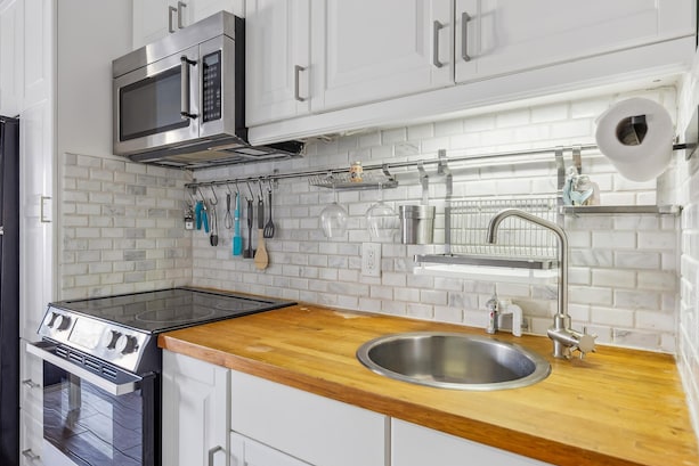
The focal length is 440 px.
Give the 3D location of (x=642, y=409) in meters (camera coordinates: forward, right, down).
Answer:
(0.87, 0.58, 0.35)

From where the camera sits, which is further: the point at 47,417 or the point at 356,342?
the point at 47,417

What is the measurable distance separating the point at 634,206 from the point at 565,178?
8.9 inches

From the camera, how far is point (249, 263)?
2.23 metres

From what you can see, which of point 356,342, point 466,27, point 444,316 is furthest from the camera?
point 444,316

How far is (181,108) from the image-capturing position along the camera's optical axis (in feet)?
5.86

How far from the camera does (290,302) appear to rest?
76.9 inches

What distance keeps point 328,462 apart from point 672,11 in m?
1.23

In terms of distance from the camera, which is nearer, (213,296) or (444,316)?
(444,316)

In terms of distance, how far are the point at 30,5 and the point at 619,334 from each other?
2.82 metres

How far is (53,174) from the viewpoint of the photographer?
6.33 ft

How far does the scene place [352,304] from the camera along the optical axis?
1.85 meters

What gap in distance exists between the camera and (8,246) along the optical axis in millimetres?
2089

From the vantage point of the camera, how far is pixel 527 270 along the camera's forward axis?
1.30m

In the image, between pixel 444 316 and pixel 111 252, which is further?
pixel 111 252

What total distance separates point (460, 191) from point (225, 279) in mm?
1384

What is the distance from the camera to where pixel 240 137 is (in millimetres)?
1703

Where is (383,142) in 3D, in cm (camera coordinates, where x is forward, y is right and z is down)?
(176, 14, -36)

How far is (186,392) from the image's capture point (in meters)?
1.39

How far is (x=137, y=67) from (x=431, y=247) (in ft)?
5.17

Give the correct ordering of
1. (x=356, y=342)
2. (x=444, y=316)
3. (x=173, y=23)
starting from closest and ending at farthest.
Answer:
(x=356, y=342) → (x=444, y=316) → (x=173, y=23)

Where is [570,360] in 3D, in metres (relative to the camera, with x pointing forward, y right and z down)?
(1.17, 0.59, 0.34)

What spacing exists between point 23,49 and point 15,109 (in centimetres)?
30
